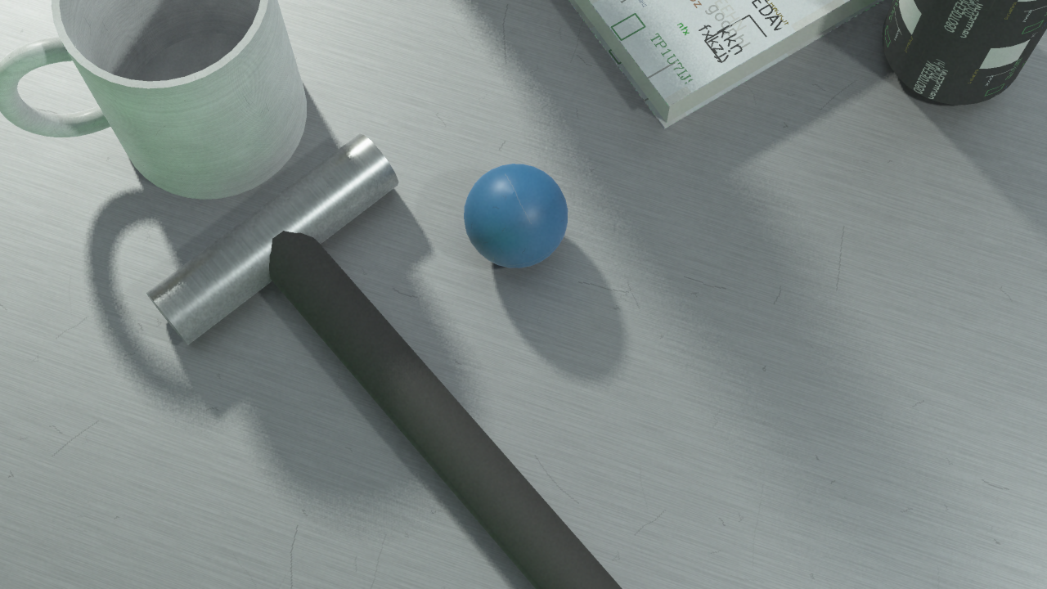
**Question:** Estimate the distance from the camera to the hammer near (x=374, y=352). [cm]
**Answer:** The hammer near (x=374, y=352) sits about 58.2 cm away.

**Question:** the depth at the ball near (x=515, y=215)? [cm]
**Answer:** 58.5 cm.

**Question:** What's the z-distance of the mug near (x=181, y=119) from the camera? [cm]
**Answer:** 56.5 cm, roughly.

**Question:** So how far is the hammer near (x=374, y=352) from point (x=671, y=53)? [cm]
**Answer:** Estimated: 18.3 cm.

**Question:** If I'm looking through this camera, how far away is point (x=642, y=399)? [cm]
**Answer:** Depth: 60.1 cm.

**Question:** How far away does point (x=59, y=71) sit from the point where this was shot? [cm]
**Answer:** It's about 65.6 cm away.

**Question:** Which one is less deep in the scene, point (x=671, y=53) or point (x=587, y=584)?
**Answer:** point (x=587, y=584)

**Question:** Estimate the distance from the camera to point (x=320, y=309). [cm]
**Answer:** Looks like 59.0 cm.

